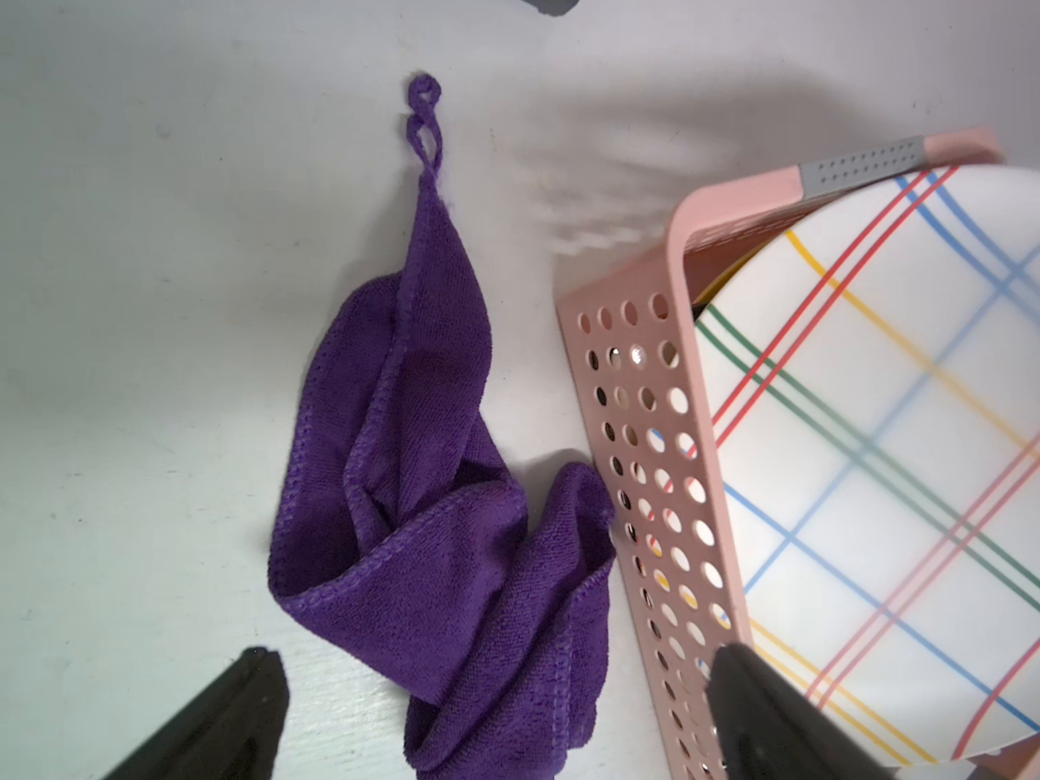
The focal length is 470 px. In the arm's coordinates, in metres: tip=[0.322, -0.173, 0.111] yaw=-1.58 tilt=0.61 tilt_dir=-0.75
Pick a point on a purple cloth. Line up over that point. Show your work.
Purple cloth: pixel (420, 555)
Spot straight below the gripper: (409, 551)
Offset right in the picture ≈ 0.004 m
Offset up in the picture ≈ -0.002 m
Picture right, in the arm's axes = (cos(yaw), sin(yaw)) = (cos(-1.58), sin(-1.58)) = (-0.009, -1.000)
Picture up, in the arm's axes = (-sin(yaw), cos(yaw)) = (1.000, -0.009)
Move = offset right · picture right + offset up · picture up = 0.004 · (-0.009, -1.000) + (-0.002) · (1.000, -0.009) = (-0.002, -0.004) m
New position = tip + move = (0.322, -0.173) + (-0.002, -0.004) = (0.320, -0.177) m
Length of the move = √((-0.002)² + (-0.004)²) = 0.004 m
Lined up to begin with (within 0.02 m)? 0.004 < 0.02, so yes
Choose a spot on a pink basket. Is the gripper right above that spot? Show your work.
Pink basket: pixel (744, 193)
Spot straight below the gripper: (409, 551)
Offset right in the picture ≈ 0.096 m
Offset up in the picture ≈ 0.111 m
Picture right, in the arm's axes = (cos(yaw), sin(yaw)) = (cos(-1.58), sin(-1.58)) = (-0.009, -1.000)
Picture up, in the arm's axes = (-sin(yaw), cos(yaw)) = (1.000, -0.009)
Move = offset right · picture right + offset up · picture up = 0.096 · (-0.009, -1.000) + 0.111 · (1.000, -0.009) = (0.110, -0.097) m
New position = tip + move = (0.322, -0.173) + (0.110, -0.097) = (0.432, -0.270) m
Length of the move = √(0.110² + (-0.097)²) = 0.147 m
Lined up (within 0.02 m)? 0.147 ≥ 0.02, so no
